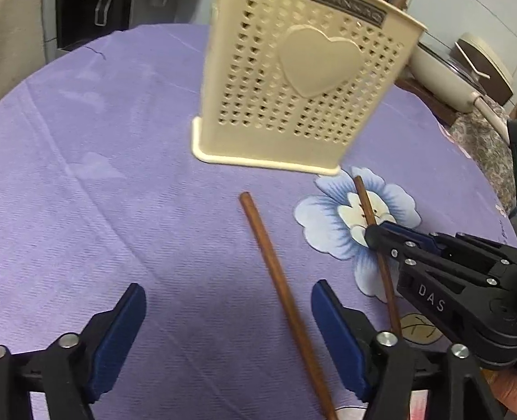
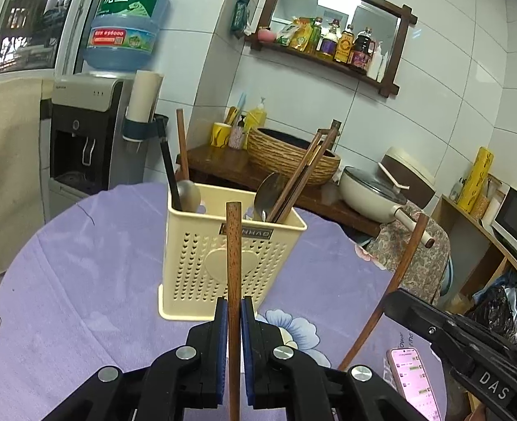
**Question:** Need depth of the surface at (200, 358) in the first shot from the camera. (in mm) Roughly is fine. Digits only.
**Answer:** 121

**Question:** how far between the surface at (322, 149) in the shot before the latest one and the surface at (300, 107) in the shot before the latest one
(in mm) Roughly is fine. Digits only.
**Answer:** 49

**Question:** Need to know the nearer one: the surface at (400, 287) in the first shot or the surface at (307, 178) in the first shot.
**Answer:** surface at (400, 287) in the first shot

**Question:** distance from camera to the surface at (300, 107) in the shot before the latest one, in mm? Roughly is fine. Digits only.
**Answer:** 182

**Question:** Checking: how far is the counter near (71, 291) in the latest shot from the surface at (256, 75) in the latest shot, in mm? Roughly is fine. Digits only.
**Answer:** 1213

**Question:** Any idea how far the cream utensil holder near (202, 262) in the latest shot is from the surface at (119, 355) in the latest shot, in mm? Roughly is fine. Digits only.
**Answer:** 140

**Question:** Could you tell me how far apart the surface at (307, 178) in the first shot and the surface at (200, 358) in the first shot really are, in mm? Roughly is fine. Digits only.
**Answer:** 163

